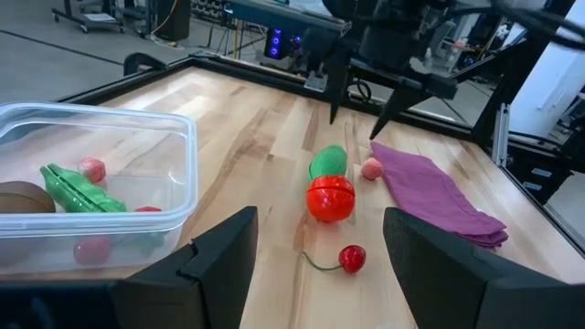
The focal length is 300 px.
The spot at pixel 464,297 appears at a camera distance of 0.063 meters.
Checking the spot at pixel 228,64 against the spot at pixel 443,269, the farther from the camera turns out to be the spot at pixel 228,64.
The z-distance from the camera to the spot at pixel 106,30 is 2.202 meters.
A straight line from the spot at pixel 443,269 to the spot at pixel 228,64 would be 0.642 meters long.
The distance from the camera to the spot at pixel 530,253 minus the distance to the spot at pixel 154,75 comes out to -0.159 meters.
